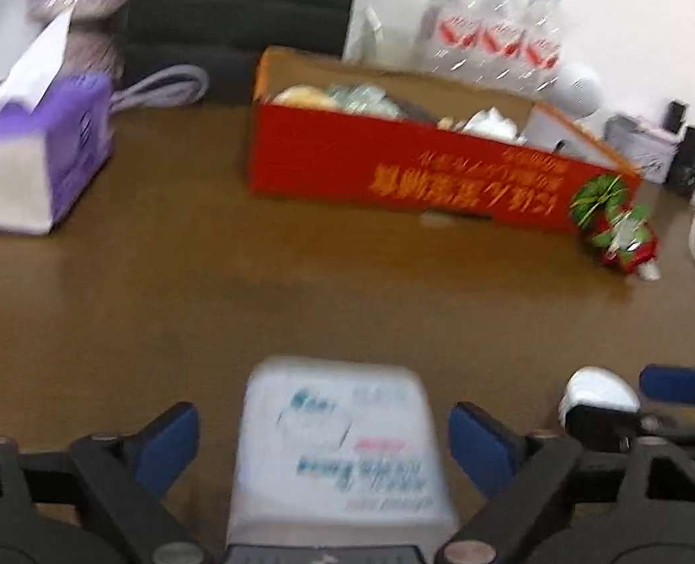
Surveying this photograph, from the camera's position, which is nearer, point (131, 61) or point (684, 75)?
point (131, 61)

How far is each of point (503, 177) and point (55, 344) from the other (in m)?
0.316

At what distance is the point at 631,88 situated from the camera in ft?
2.175

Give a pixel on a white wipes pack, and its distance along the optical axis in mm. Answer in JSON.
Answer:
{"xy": [339, 448], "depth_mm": 126}

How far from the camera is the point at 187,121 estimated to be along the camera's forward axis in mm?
461

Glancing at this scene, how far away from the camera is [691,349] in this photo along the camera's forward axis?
0.293 m

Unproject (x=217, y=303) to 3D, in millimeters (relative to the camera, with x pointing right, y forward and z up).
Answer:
(-65, 244, -11)

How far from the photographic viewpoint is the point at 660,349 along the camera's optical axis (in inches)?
11.26

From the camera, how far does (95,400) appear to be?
179mm

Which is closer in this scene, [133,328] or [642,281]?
[133,328]

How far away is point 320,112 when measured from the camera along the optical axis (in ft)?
1.029

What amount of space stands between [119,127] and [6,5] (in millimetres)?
391

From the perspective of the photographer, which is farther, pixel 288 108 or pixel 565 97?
pixel 565 97

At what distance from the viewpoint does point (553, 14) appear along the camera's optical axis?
0.576m

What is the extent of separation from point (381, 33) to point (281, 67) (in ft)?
0.600

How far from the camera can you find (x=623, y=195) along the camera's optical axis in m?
0.378

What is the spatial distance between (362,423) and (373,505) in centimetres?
2.6

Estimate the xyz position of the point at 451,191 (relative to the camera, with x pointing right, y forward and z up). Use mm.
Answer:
(77, 362, 68)
